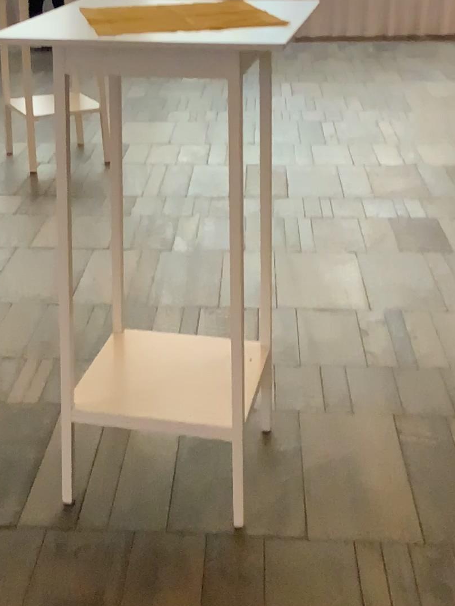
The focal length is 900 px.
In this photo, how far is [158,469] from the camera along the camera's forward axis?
250 centimetres

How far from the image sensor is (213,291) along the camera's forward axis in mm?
3617

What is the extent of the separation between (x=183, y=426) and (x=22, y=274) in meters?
1.73

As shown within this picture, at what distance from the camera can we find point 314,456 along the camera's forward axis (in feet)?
8.42

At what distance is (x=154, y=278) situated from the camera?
3.83 m

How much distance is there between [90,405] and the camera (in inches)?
89.8

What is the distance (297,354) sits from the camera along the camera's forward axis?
10.3 ft

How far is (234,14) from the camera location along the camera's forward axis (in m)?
1.96

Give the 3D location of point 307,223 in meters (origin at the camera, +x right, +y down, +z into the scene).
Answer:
(0.37, -0.38, 4.34)

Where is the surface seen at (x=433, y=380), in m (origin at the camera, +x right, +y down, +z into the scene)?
(0.67, 0.25, 2.98)

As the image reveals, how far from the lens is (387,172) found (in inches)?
199

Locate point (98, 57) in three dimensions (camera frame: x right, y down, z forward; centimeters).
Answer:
(-26, -49, 184)

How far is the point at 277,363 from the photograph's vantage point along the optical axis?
306 cm
